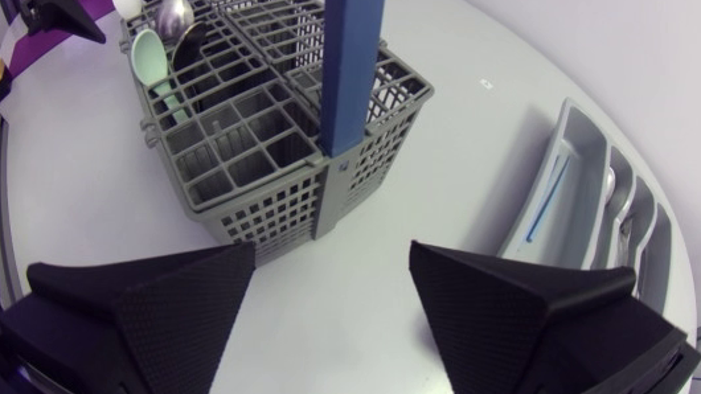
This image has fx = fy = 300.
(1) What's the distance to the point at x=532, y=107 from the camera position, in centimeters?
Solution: Around 37.4 cm
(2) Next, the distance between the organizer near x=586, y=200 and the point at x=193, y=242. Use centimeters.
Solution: Around 40.6 cm
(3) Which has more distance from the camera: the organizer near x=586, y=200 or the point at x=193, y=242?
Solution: The organizer near x=586, y=200
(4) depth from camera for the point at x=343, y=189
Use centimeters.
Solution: Around 17.8 cm
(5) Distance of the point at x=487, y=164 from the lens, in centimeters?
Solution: Around 30.4 cm
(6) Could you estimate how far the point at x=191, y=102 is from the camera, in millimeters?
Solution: Around 134 mm
